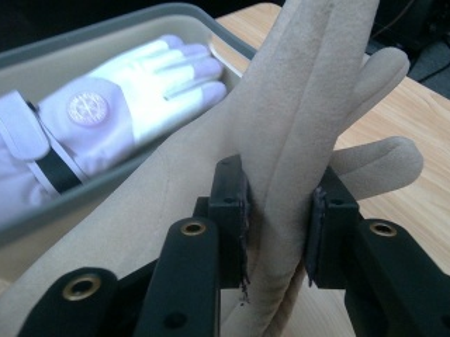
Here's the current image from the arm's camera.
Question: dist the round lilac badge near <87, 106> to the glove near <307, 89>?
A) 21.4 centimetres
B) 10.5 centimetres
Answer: A

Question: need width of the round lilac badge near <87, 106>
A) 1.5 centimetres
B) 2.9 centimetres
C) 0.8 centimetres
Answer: B

